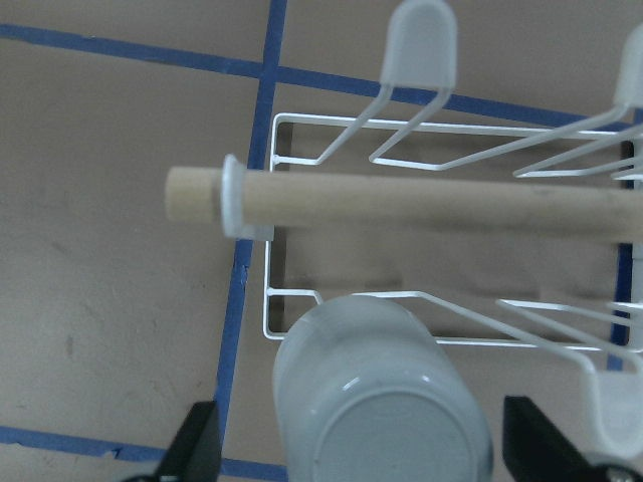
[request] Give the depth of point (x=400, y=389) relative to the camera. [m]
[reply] Approx. 0.123 m
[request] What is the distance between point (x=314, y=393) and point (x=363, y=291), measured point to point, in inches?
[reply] Approx. 6.2 in
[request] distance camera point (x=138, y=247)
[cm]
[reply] Approx. 28.0 cm
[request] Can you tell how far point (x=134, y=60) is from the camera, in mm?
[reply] Approx. 283 mm
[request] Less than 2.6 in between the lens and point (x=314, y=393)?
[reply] No
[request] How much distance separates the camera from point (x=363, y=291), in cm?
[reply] Approx. 28.4 cm
